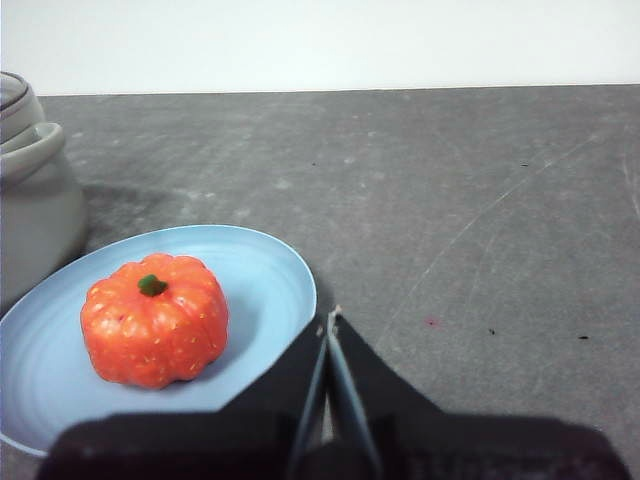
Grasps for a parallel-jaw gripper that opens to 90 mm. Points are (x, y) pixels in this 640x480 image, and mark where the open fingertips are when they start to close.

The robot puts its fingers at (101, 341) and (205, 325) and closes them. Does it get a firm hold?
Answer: No

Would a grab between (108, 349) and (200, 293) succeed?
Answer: No

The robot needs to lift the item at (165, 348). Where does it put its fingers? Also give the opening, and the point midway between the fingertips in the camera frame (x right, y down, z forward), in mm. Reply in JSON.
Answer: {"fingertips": [[74, 350], [231, 287]], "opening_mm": 90, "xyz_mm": [-99, 46, 263]}

